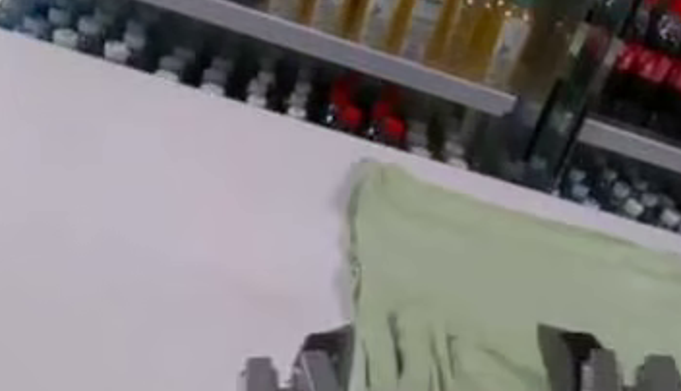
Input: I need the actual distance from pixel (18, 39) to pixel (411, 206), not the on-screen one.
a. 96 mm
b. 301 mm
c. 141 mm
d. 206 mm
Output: b.
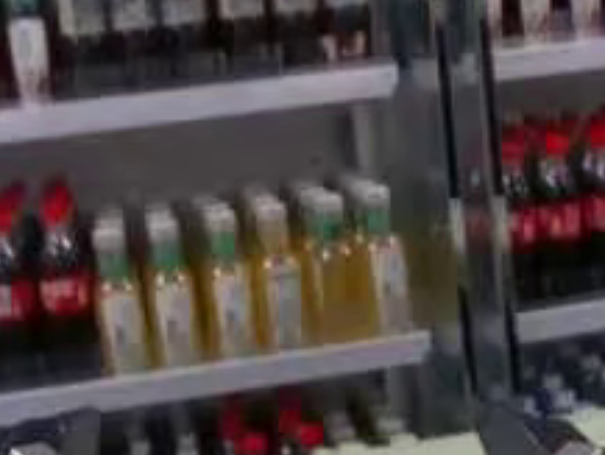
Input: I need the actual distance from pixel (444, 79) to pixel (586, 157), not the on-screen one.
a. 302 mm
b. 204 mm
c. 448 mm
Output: a.
